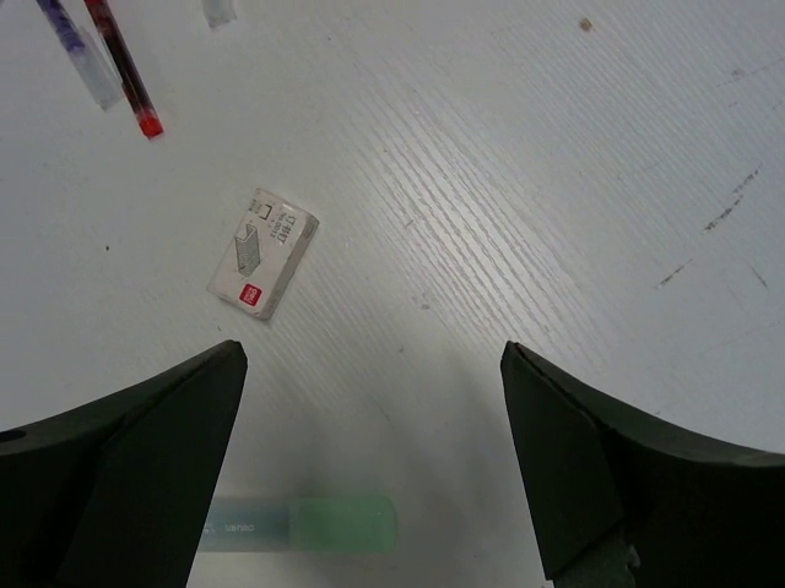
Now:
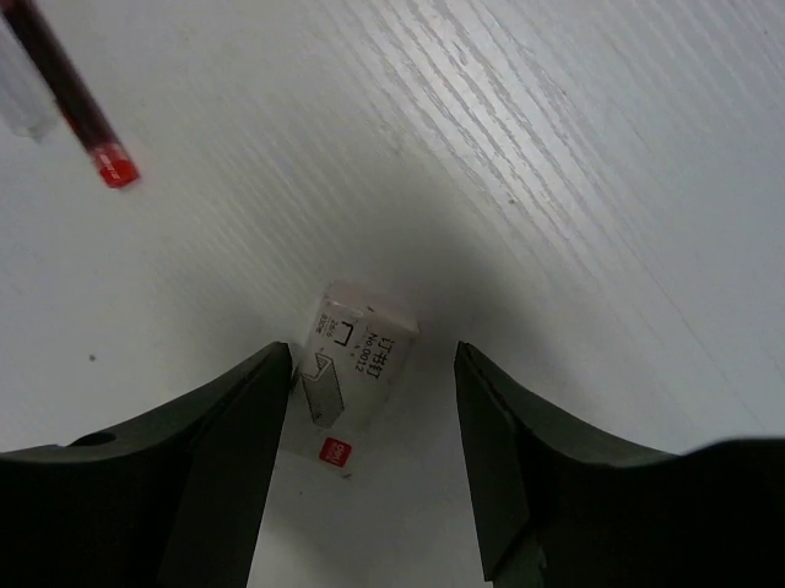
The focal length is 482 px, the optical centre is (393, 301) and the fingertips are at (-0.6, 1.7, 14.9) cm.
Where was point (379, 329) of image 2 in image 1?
[288, 209]
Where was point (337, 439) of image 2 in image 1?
[253, 285]
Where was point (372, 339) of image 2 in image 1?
[282, 216]
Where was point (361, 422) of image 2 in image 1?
[272, 274]
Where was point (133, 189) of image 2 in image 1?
[158, 140]
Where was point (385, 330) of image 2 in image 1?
[291, 210]
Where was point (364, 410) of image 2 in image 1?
[277, 265]
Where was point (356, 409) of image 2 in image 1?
[269, 263]
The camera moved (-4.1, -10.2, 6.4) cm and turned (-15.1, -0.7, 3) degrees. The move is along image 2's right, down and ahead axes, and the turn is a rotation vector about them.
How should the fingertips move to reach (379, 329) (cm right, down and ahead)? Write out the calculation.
Same point in image 1: (288, 209)
Lens distortion: small
Corrected for the turn = (288, 209) rotated by (15.1, 0.7, -3) degrees = (276, 74)
Disparity in y = 74 − 329 = -255 px
Pixels from centre = 74 − 301 = -227 px
Depth = (focal length × move down − pixels from centre × move ahead) ÷ disparity = (482 × (-10.2) − (-227) × 6.4) ÷ (-255) = (-4916.4 − (-1452.8)) ÷ (-255) = -3463.6 ÷ (-255) = 13.6 cm
Right of the camera = (x − centre x) × depth ÷ focal length = (379 − 393) × 13.6 ÷ 482 = -0.4 cm
Down from the camera = (y − centre y) × depth ÷ focal length = (329 − 301) × 13.6 ÷ 482 = 0.8 cm
From the fingertips = (right, down, depth) − fingertips = (-0.4, 0.8, 13.6) − (-0.6, 1.7, 14.9) = (0.2, -0.9, -1.3) cm
Between the fingers? maybe
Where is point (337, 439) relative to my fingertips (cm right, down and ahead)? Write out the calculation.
Same point in image 1: (253, 285)
Lens distortion: small
Corrected for the turn = (253, 285) rotated by (15.1, 0.7, -3) degrees = (249, 162)
Disparity in y = 162 − 439 = -277 px
Pixels from centre = 162 − 301 = -139 px
Depth = (focal length × move down − pixels from centre × move ahead) ÷ disparity = (482 × (-10.2) − (-139) × 6.4) ÷ (-277) = (-4916.4 − (-889.6)) ÷ (-277) = -4026.8 ÷ (-277) = 14.5 cm
Right of the camera = (x − centre x) × depth ÷ focal length = (337 − 393) × 14.5 ÷ 482 = -1.7 cm
Down from the camera = (y − centre y) × depth ÷ focal length = (439 − 301) × 14.5 ÷ 482 = 4.2 cm
From the fingertips = (right, down, depth) − fingertips = (-1.7, 4.2, 14.5) − (-0.6, 1.7, 14.9) = (-1.1, 2.5, -0.4) cm
Between the fingers? maybe
